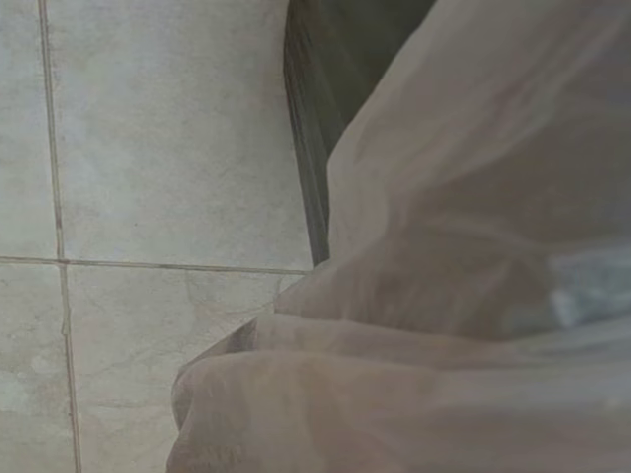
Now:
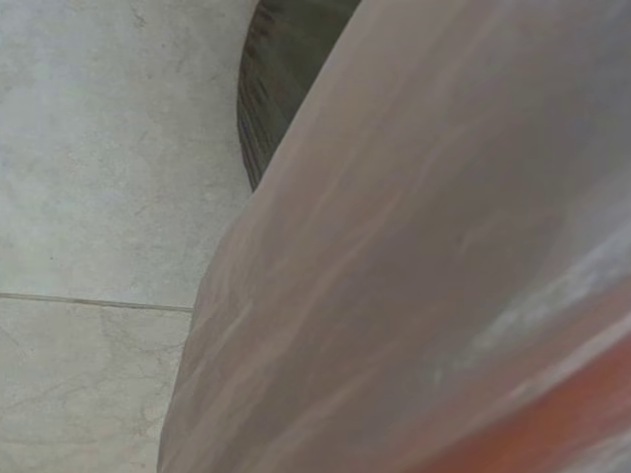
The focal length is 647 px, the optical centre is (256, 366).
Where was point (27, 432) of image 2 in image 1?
[114, 396]
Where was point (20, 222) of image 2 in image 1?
[105, 189]
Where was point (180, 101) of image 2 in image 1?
[264, 57]
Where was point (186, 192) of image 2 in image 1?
[270, 151]
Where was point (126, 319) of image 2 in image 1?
[210, 283]
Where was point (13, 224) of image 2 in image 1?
[98, 192]
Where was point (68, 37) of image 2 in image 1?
out of view
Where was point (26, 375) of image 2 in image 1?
[113, 341]
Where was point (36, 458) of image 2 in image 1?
[123, 421]
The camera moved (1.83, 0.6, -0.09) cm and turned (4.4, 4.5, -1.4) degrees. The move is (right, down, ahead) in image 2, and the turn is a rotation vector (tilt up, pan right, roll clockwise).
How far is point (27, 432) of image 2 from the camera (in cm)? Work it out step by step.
Same point in image 1: (114, 396)
Lens distortion: small
Without the rotation = (114, 396) rotated by (-4.4, -4.5, 1.4) degrees = (57, 443)
Parallax in x = 57 - 27 = 30 px
Pixels from centre = 57 - 256 = -199 px
Depth = (focal length * move right - pixels from centre * move ahead) / parallax = (647 * 1.83 - (-199) * (-0.09)) / 30 = (1184.01 - 17.91) / 30 = 1166.1 / 30 = 38.9 cm
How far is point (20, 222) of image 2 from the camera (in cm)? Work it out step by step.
Same point in image 1: (105, 189)
Lens distortion: small
Without the rotation = (105, 189) rotated by (-4.4, -4.5, 1.4) degrees = (57, 234)
Parallax in x = 57 - 20 = 37 px
Pixels from centre = 57 - 256 = -199 px
Depth = (focal length * move right - pixels from centre * move ahead) / parallax = (647 * 1.83 - (-199) * (-0.09)) / 37 = (1184.01 - 17.91) / 37 = 1166.1 / 37 = 31.5 cm
